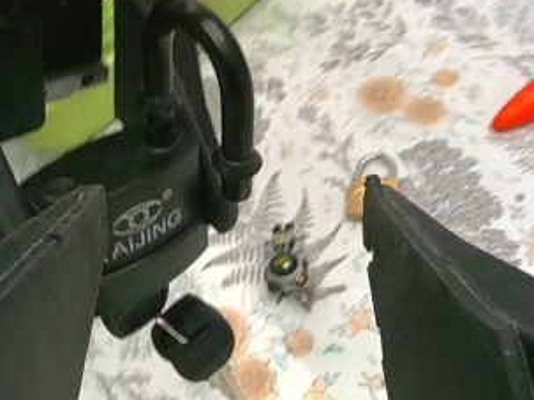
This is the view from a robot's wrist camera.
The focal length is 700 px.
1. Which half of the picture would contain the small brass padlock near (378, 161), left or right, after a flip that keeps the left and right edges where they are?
Right
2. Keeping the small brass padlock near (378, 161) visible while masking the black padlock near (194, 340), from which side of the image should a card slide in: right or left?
Left
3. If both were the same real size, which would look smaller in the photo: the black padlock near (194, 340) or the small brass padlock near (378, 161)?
The small brass padlock
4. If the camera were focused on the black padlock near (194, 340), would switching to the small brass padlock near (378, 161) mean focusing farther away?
Yes
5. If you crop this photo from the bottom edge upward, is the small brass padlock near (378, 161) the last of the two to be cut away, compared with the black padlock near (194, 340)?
Yes
